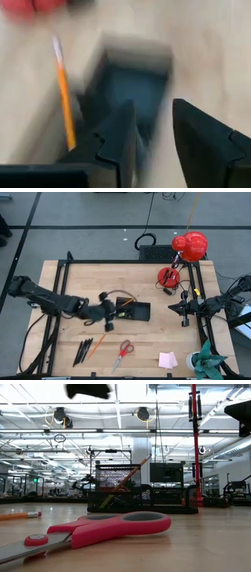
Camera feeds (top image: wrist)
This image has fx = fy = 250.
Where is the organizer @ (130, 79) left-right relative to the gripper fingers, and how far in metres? 0.008 m to the left.
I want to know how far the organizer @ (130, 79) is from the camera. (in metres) 0.373 m.
